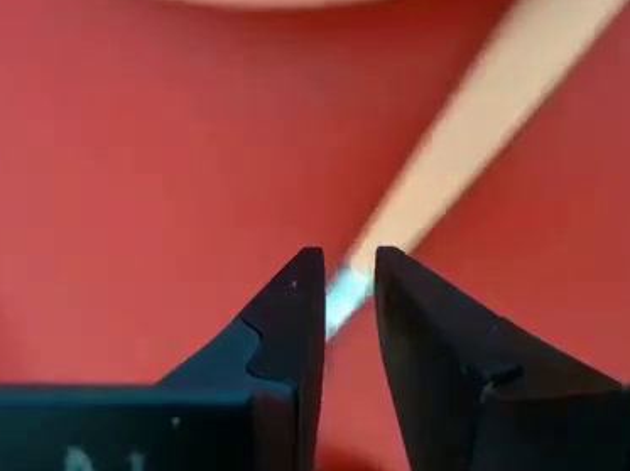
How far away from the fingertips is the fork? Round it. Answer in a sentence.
I estimate 2 inches.
